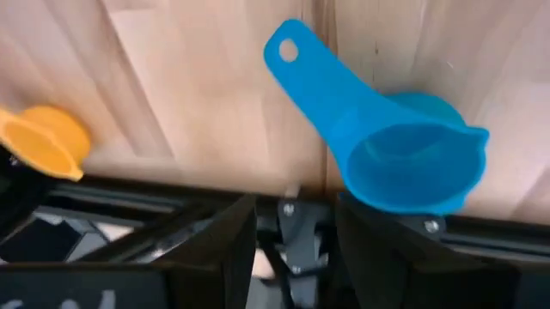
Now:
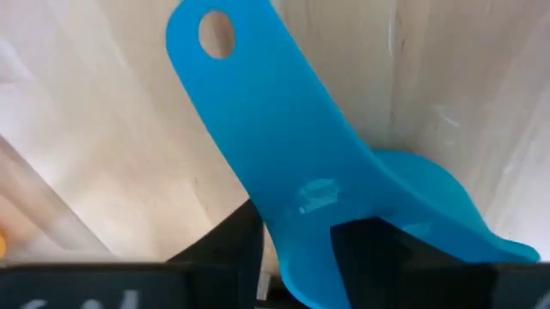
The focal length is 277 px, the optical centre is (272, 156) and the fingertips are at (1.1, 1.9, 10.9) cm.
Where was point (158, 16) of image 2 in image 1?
out of view
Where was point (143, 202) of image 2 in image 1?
[217, 114]
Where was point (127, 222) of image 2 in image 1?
[197, 131]
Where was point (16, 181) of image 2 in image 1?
[117, 83]
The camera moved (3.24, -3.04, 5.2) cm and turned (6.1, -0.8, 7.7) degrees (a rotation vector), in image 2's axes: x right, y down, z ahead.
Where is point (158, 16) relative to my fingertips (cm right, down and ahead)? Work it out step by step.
Same point in image 1: out of view, so can't triangulate
Depth: about 8.9 cm
Right of the camera = (x - centre x) * depth / focal length = (158 - 272) * 8.9 / 277 = -3.7 cm
Down from the camera = (y - centre y) * depth / focal length = (16 - 156) * 8.9 / 277 = -4.5 cm
Offset = (right, down, depth) - fingertips = (-3.7, -4.5, 8.9) - (1.1, 1.9, 10.9) = (-4.8, -6.4, -2.0) cm
Between the fingers? no
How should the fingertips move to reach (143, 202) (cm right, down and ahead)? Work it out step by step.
Same point in image 1: (217, 114)
Lens distortion: small
Corrected for the turn = (217, 114) rotated by (-6.1, 0.8, -7.7) degrees = (218, 151)
Shift in x = 218 - 143 = 75 px
Pixels from centre = 218 - 272 = -54 px
Depth = (focal length * move right - pixels from centre * move ahead) / shift = (277 * 3.24 - (-54) * 5.2) / 75 = (897.48 - (-280.8)) / 75 = 1178.28 / 75 = 15.7 cm
Right of the camera = (x - centre x) * depth / focal length = (143 - 272) * 15.7 / 277 = -7.3 cm
Down from the camera = (y - centre y) * depth / focal length = (202 - 156) * 15.7 / 277 = 2.6 cm
Offset = (right, down, depth) - fingertips = (-7.3, 2.6, 15.7) - (1.1, 1.9, 10.9) = (-8.4, 0.7, 4.8) cm
Between the fingers? no
